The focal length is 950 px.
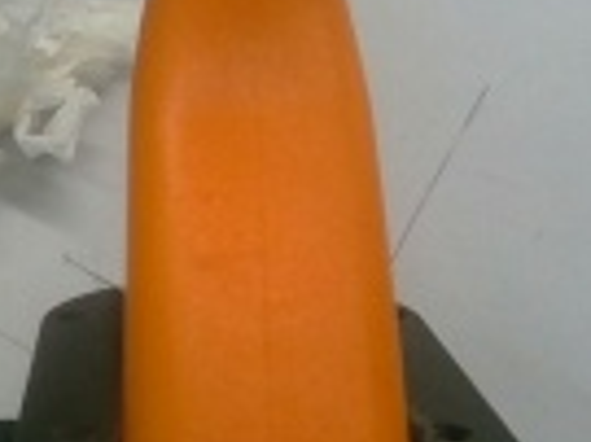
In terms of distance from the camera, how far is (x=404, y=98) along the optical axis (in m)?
0.282

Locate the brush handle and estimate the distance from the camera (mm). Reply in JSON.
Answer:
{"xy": [273, 334], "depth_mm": 79}

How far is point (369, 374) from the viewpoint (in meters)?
0.079

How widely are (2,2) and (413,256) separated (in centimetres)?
12.4

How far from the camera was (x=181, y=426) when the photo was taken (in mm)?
75

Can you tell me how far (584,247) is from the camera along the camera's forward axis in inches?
9.42

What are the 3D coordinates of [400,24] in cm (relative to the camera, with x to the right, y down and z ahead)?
(3.1, -6.0, 31.0)

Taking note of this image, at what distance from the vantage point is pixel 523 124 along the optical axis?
272 millimetres

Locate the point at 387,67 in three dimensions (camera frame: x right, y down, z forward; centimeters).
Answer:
(2.5, -4.4, 29.3)

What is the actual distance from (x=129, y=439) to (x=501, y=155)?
0.201 m

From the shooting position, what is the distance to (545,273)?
0.233 meters

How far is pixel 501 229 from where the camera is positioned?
0.800 feet

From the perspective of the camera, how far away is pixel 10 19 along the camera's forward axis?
0.807 ft
